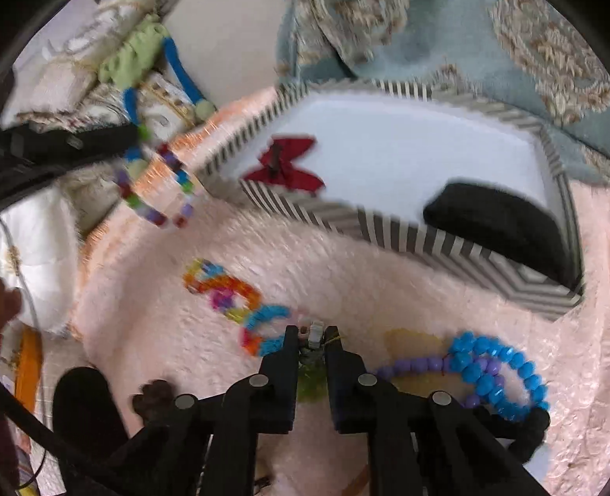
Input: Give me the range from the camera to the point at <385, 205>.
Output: About 0.171 metres
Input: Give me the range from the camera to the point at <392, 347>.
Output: About 0.115 metres
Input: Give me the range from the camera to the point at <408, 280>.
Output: About 0.135 metres
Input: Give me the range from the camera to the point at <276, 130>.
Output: About 0.289 metres
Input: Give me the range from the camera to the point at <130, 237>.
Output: About 0.291 metres
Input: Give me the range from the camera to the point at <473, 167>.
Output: About 0.169 metres
